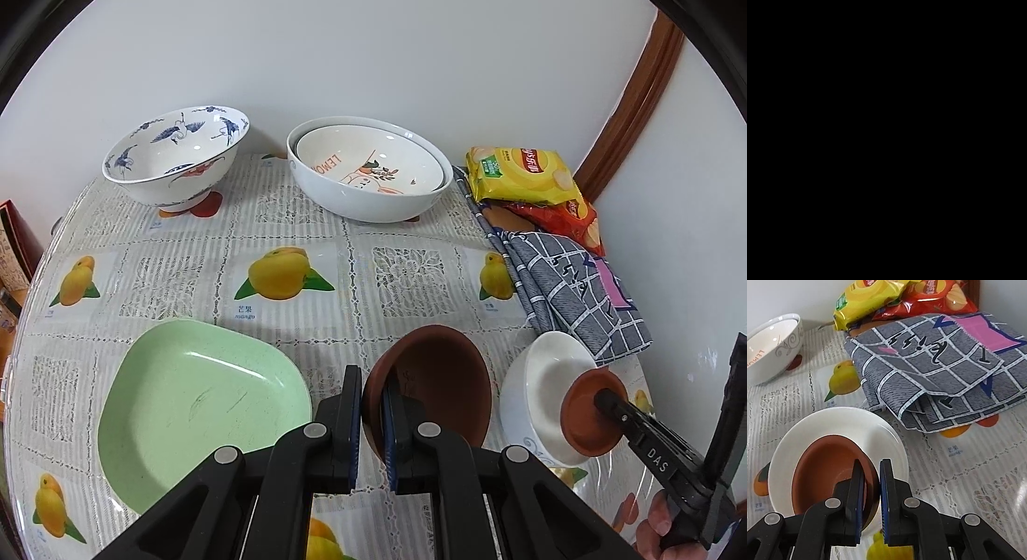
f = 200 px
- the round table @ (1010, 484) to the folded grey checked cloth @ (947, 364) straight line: 0.164 m
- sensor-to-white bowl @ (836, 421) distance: 0.182 m
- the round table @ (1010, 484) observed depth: 0.170 m
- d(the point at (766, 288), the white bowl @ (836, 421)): 0.400 m
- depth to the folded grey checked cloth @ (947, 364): 0.238 m
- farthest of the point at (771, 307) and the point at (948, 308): The point at (771, 307)
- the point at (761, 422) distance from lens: 0.269 m
